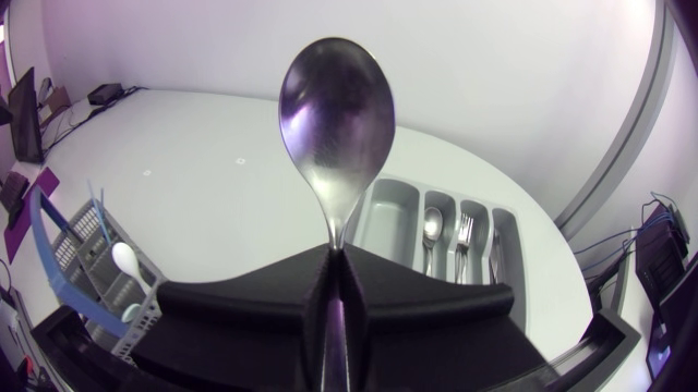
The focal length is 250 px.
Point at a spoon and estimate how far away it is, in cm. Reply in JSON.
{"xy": [335, 98], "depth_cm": 7.8}
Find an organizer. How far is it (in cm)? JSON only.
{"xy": [386, 222], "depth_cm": 40.7}
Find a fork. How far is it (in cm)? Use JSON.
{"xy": [466, 221], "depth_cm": 39.5}
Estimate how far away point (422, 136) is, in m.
0.605
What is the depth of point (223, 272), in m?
0.318
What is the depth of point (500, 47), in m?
0.422
